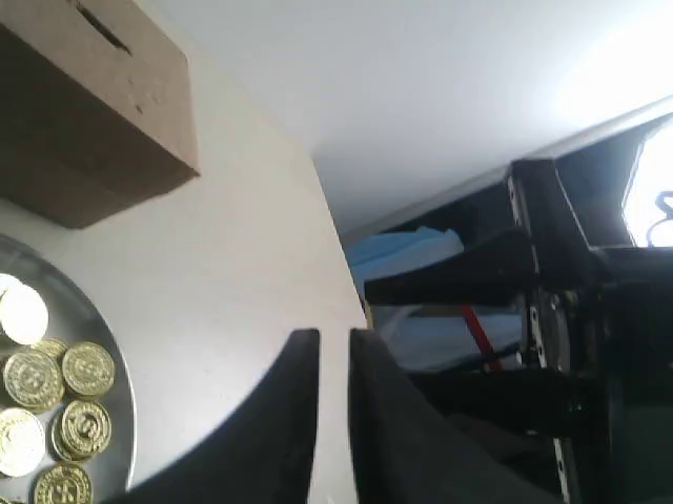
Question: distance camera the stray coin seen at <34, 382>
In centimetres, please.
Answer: The stray coin seen at <34, 382> is at a depth of 29.7 centimeters.

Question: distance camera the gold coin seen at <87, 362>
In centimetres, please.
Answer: The gold coin seen at <87, 362> is at a depth of 33.1 centimeters.

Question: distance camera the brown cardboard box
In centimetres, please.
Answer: The brown cardboard box is at a depth of 29.9 centimeters.

